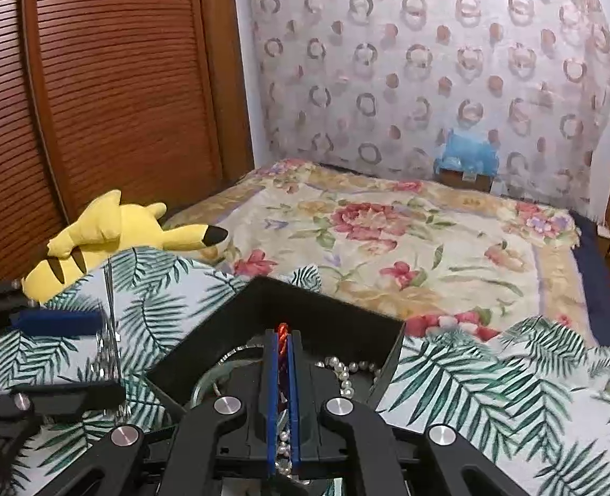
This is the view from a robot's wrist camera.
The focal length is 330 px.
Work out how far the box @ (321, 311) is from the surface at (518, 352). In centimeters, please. 43.7 centimetres or so.
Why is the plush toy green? The plush toy isn't green; it is yellow with dark markings.
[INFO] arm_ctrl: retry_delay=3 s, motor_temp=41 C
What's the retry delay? The retry delay is 3 s.
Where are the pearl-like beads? The pearl-like beads are in the open black box.
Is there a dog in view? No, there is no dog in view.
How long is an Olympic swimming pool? 50 metres
